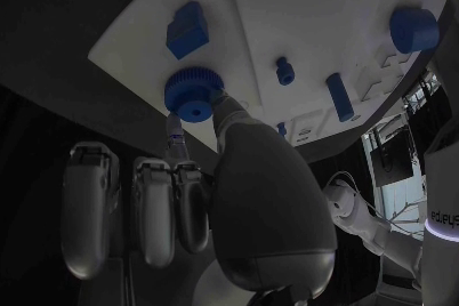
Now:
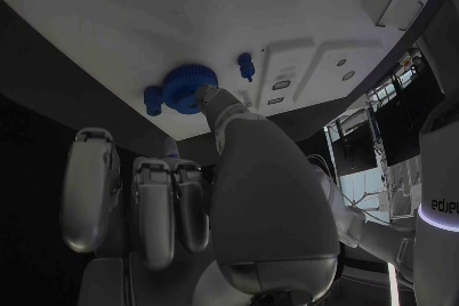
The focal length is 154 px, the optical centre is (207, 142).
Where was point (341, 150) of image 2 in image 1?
[379, 159]
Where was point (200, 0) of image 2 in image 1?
[259, 111]
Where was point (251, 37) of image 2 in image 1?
[284, 117]
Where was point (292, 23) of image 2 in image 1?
[307, 107]
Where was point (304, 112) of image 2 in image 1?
[329, 138]
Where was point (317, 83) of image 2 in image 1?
[332, 125]
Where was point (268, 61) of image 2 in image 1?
[295, 125]
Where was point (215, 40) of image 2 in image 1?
[265, 121]
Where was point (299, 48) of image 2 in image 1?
[313, 116]
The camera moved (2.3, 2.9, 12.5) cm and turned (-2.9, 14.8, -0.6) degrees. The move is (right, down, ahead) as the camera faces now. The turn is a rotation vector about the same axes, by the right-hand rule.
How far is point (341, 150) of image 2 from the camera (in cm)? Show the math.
Same point in image 1: (379, 159)
Lens distortion: too large to triangulate
Estimated depth ≈ 128.0 cm
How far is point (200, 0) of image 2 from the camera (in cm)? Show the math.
Same point in image 1: (259, 111)
Lens distortion: too large to triangulate
Estimated depth ≈ 8.2 cm
